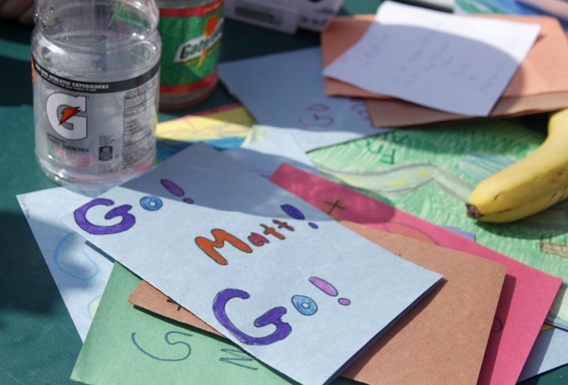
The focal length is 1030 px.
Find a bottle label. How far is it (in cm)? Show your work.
Pixel: (95, 121)
Endpoints: (35, 114), (155, 127)
Size in the image = √((155 − 35)² + (127 − 114)²) = 121 px
True size ≈ 7.3 cm
Distance from the camera = focal length × true size ÷ size in the image = 1030 × 7.3 ÷ 121 = 62.1 cm
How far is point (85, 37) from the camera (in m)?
0.652
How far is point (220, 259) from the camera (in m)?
0.605
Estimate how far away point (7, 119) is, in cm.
70.6
